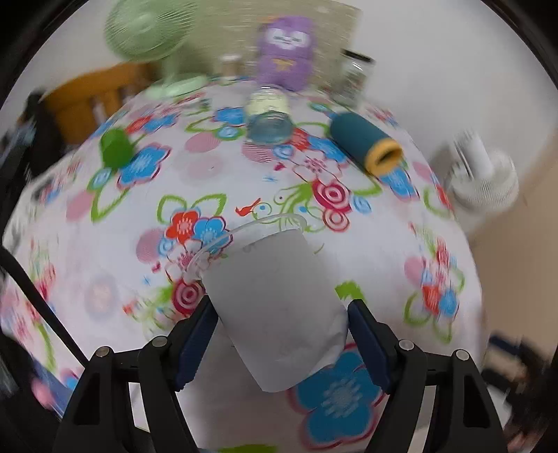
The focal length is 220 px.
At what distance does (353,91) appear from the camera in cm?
37.5

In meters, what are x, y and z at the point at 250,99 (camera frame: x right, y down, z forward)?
(-0.041, -0.193, 0.239)

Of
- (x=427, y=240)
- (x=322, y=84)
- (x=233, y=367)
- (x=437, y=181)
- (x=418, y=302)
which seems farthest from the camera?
(x=322, y=84)

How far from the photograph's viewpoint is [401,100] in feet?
1.567

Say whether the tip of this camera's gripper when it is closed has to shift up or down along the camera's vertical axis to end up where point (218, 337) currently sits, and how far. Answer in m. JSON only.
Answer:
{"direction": "down", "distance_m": 0.037}

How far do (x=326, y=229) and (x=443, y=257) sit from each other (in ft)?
0.542

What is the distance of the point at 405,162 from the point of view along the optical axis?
1.042ft

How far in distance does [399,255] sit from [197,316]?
205mm

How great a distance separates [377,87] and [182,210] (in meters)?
0.630

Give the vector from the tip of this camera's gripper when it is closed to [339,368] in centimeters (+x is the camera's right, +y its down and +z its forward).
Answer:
(4.7, 6.4, 1.4)

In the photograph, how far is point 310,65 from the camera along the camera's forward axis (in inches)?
15.00

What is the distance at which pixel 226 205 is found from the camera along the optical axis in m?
0.212

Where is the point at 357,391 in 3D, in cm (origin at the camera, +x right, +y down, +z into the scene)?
(6.2, 12.0, 13.4)

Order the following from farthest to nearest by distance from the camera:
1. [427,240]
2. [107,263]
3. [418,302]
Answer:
[427,240] > [418,302] > [107,263]

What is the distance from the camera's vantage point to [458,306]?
0.183m

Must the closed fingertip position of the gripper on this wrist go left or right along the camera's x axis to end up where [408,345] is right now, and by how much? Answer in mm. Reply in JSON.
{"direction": "right", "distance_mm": 53}

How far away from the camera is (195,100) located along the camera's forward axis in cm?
35.0

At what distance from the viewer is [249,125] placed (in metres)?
0.237

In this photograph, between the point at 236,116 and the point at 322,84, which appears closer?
the point at 236,116

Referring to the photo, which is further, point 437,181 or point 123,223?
point 437,181

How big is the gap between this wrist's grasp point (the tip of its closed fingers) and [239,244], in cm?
7.9

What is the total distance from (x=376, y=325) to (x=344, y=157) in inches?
10.30

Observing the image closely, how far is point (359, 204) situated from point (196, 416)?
26.4 centimetres

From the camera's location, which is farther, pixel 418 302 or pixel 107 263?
pixel 418 302

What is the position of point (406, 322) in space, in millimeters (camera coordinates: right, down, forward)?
(119, 76, 169)

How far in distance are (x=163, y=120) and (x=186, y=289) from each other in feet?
1.064

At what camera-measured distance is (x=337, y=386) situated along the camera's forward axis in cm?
13.6
